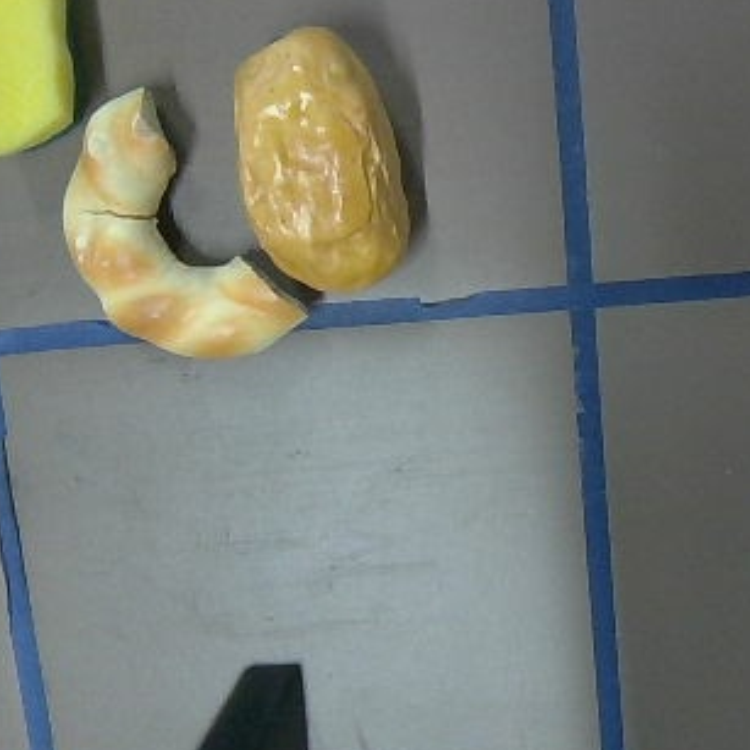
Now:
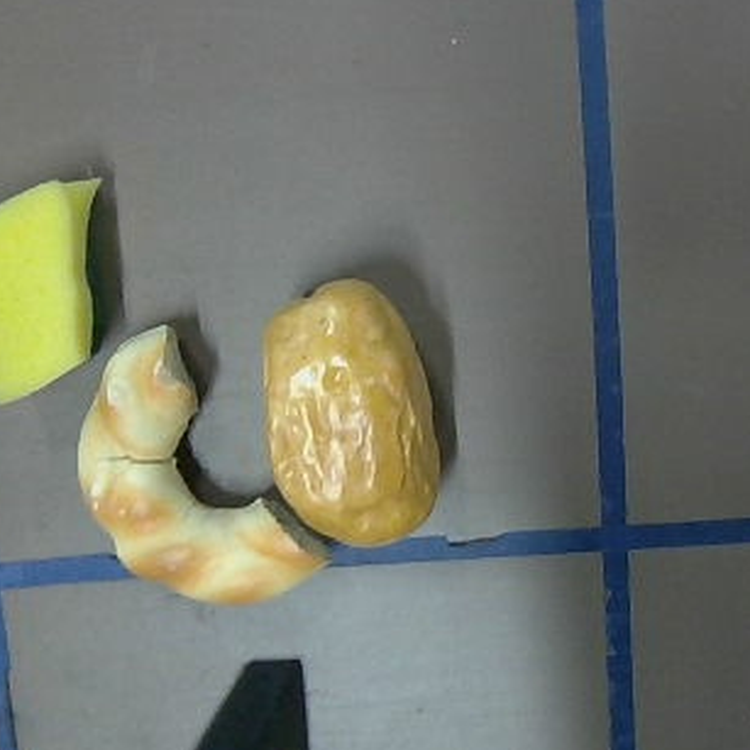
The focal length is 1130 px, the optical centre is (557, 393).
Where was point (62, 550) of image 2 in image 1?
[53, 317]
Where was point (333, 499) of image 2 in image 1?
[303, 232]
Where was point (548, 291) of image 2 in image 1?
[512, 53]
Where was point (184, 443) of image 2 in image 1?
[165, 205]
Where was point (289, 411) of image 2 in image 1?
[258, 144]
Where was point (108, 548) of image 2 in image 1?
[97, 312]
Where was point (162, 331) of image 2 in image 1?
[140, 91]
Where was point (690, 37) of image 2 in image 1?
out of view
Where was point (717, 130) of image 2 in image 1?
out of view
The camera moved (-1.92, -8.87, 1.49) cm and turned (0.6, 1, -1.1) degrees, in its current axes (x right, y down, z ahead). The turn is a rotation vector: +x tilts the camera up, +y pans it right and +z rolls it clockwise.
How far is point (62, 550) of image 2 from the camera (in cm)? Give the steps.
In image 1: (53, 317)
Lens distortion: small
With the camera's turn undone = (53, 317) rotated by (-0.6, -1, 1.1) degrees = (31, 318)
Parallax in y = 318 − 550 = -232 px
Pixels from centre = 318 − 393 = -75 px
Depth = (focal length × move down − pixels from centre × move ahead) ÷ parallax = (1130 × (-8.87) − (-75) × 1.49) ÷ (-232) = (-10023.1 − (-111.75)) ÷ (-232) = -9911.35 ÷ (-232) = 42.7 cm
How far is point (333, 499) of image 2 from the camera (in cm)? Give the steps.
In image 1: (303, 232)
Lens distortion: small
With the camera's turn undone = (303, 232) rotated by (-0.6, -1, 1.1) degrees = (286, 238)
Parallax in y = 238 − 499 = -261 px
Pixels from centre = 238 − 393 = -155 px
Depth = (focal length × move down − pixels from centre × move ahead) ÷ parallax = (1130 × (-8.87) − (-155) × 1.49) ÷ (-261) = (-10023.1 − (-230.95)) ÷ (-261) = -9792.15 ÷ (-261) = 37.5 cm
